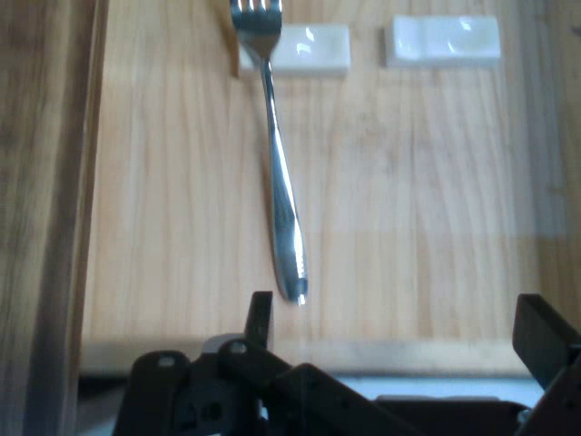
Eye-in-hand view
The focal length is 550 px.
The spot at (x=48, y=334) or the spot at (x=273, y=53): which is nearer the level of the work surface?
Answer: The spot at (x=273, y=53)
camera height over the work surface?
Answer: Approx. 351mm
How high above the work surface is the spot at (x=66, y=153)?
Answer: Approx. 110mm
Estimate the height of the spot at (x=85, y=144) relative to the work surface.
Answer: Approx. 110mm
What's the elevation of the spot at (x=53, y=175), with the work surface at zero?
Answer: Approx. 110mm
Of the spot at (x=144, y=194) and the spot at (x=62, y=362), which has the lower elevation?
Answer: The spot at (x=144, y=194)
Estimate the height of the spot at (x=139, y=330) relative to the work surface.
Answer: Approx. 0mm
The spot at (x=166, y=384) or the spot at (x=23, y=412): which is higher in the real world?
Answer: The spot at (x=166, y=384)
